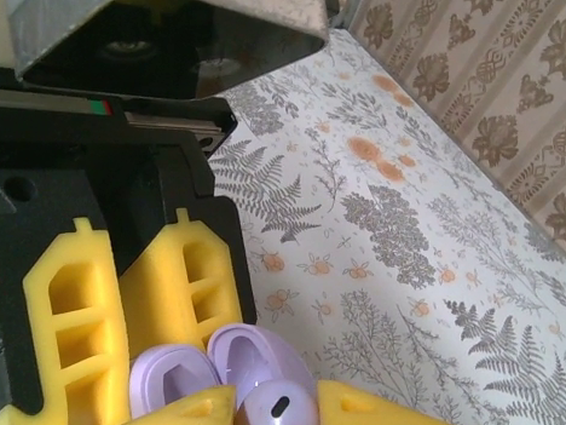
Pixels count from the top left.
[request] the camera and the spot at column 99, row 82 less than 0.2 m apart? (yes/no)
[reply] yes
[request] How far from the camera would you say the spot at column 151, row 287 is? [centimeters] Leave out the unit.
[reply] 11.9
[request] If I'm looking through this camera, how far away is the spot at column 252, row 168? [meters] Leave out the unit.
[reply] 0.470
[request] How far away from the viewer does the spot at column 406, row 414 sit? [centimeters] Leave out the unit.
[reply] 7.5
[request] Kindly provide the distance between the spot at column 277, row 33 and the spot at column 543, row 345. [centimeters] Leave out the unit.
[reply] 45.3
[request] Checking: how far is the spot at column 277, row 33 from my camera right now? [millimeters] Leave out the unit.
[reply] 74
